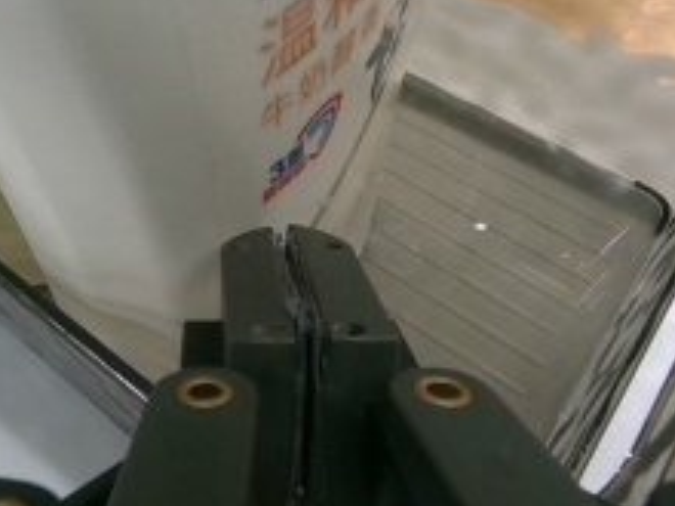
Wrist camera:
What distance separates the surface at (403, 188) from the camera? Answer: That's 21.1 cm.
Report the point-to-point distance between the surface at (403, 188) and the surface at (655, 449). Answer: Estimated: 11.6 cm.
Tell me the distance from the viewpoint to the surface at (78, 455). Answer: Somewhere near 16.2 cm.
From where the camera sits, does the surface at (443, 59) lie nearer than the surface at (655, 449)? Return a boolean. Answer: false
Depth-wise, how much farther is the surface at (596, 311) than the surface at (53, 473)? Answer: 3.8 cm behind.
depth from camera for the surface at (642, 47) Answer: It's 18.5 cm away.
